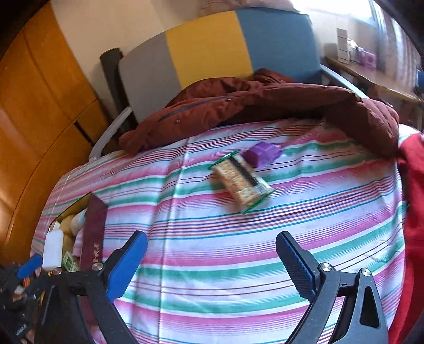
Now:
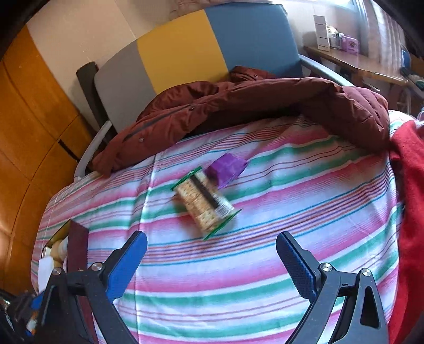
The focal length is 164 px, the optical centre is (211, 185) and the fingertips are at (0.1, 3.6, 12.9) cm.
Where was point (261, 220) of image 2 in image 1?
[292, 200]
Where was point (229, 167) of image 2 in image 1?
[267, 152]
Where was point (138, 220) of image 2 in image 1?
[171, 195]
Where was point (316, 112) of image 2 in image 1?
[336, 117]
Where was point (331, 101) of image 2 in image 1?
[352, 109]
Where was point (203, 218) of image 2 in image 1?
[243, 194]
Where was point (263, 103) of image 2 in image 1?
[294, 103]
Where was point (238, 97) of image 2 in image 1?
[272, 95]
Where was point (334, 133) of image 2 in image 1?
[351, 137]
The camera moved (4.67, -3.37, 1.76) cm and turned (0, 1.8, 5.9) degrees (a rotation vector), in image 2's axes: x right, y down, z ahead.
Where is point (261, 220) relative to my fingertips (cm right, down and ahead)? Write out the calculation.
In image 1: (292, 200)
Lens distortion: small
Without the rotation = (292, 200) rotated by (0, -1.8, -5.9) degrees = (287, 192)
Shift in y = 192 − 220 = -28 px
Pixels from centre = 192 − 185 = 7 px
Depth = (focal length × move down − pixels from centre × move ahead) ÷ shift = (164 × (-3.37) − 7 × 1.76) ÷ (-28) = (-552.68 − 12.32) ÷ (-28) = -565 ÷ (-28) = 20.2 cm
Right of the camera ≈ 6.4 cm
Down from the camera ≈ 4.5 cm
Offset = (right, down, depth) − fingertips = (6.4, 4.5, 20.2) − (0.1, 3.6, 12.9) = (6.3, 0.9, 7.3) cm
Would closing now pinch that exact spot? no
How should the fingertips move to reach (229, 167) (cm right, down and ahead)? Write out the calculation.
In image 1: (267, 152)
Lens distortion: too large to triangulate
Depth by eye ≈ 21.5 cm
Right of the camera = (x − centre x) × depth ÷ focal length = (229 − 211) × 21.5 ÷ 164 = 2.4 cm
Down from the camera = (y − centre y) × depth ÷ focal length = (167 − 185) × 21.5 ÷ 164 = -2.4 cm
Offset = (right, down, depth) − fingertips = (2.4, -2.4, 21.5) − (0.1, 3.6, 12.9) = (2.3, -6.0, 8.6) cm
Would closing now pinch that exact spot? no
